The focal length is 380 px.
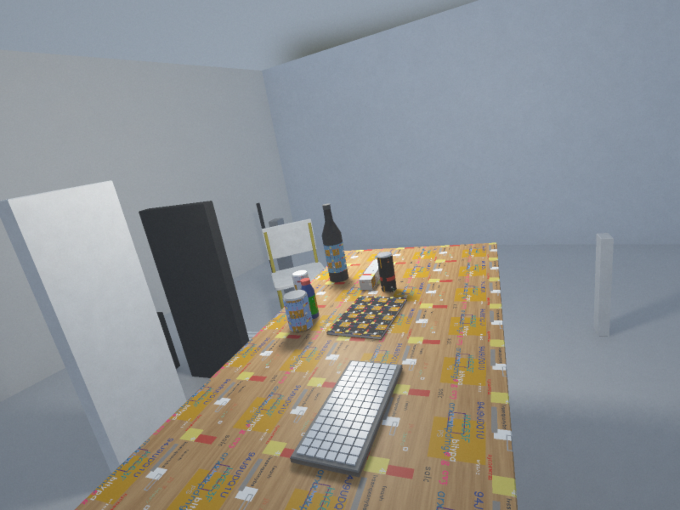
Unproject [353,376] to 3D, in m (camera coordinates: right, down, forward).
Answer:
(0.030, 0.274, 0.864)

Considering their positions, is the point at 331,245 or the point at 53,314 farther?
the point at 53,314

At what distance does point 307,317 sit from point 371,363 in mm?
300

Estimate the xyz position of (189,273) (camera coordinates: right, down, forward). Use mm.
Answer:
(-959, 117, 2443)

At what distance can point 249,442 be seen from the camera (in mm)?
742

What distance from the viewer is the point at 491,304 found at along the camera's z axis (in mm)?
1108

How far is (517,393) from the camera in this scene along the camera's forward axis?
206.3cm

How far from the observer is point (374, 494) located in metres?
0.591

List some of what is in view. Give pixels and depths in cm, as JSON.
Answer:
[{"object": "can", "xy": [387, 272], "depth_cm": 128.2}, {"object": "keyboard", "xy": [348, 419], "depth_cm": 73.2}, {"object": "bottle", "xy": [310, 297], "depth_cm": 119.1}]

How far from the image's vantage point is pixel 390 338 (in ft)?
3.351

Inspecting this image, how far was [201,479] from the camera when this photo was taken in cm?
67.4

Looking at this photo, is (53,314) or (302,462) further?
(53,314)

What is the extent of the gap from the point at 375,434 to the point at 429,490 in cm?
13.9

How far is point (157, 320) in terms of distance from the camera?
2.134 metres

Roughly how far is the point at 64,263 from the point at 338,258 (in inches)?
48.53

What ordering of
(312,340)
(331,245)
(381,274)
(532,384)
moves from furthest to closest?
(532,384) → (331,245) → (381,274) → (312,340)

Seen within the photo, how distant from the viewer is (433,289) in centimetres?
127.5

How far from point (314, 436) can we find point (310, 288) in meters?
0.540
